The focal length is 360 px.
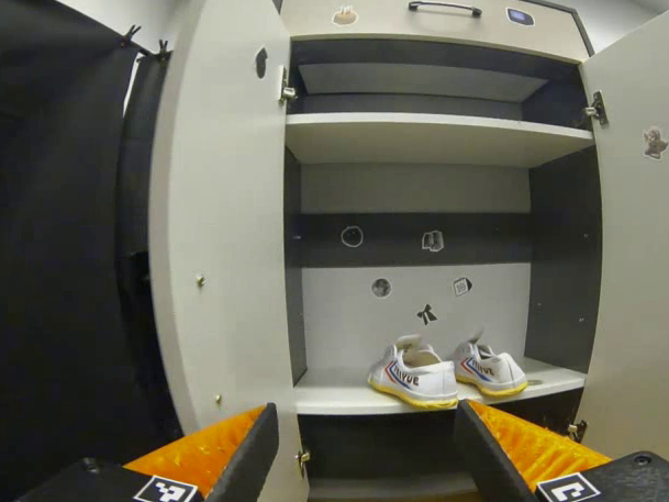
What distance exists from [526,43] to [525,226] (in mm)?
426

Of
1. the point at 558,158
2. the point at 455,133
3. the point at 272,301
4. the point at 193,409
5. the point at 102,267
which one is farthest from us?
the point at 102,267

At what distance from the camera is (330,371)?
65.2 centimetres

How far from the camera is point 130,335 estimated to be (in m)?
0.819

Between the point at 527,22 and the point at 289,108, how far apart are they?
40.1 cm

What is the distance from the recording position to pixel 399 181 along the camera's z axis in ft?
2.202

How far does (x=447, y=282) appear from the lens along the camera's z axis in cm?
67.0

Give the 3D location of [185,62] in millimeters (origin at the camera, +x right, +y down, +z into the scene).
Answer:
(-95, -129, 171)

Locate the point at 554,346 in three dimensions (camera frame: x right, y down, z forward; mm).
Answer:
(395, 199, 526)

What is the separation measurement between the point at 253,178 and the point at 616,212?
0.455 metres

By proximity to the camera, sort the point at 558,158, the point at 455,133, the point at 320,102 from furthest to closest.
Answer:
the point at 320,102 > the point at 558,158 > the point at 455,133

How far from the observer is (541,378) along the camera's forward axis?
450mm

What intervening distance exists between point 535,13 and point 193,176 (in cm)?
57.3

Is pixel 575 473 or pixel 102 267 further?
pixel 102 267

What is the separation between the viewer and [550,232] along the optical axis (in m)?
0.558

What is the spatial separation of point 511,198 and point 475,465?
67.2 cm

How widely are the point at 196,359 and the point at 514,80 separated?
0.655 meters

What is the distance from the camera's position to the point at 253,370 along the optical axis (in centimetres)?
29.5

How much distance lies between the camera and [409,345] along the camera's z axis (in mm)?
495

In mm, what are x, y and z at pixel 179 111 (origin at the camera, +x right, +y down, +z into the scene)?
(-92, -91, 175)

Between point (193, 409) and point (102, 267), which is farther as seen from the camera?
point (102, 267)

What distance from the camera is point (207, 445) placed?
10.2 cm

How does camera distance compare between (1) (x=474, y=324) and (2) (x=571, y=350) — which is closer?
(2) (x=571, y=350)
